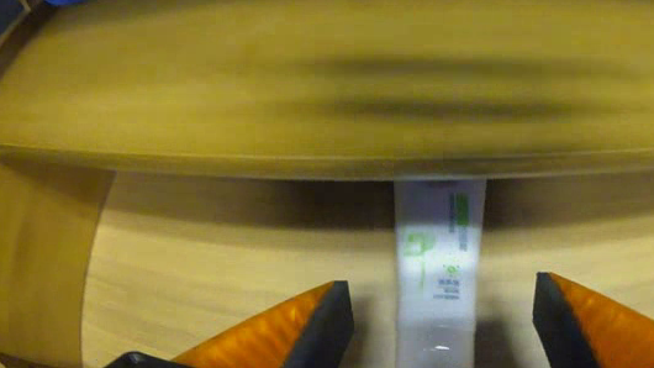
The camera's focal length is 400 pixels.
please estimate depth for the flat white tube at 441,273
Maybe 19.1 centimeters.
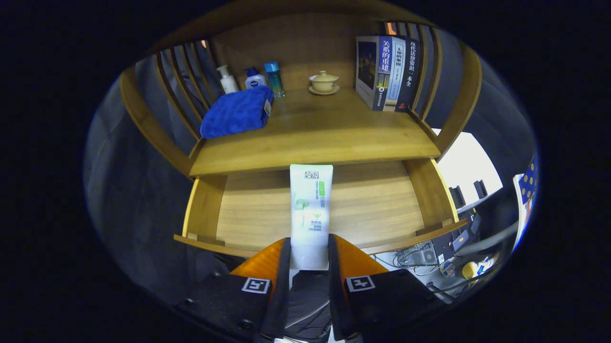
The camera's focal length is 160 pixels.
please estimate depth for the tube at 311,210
Maybe 13.5 centimeters.
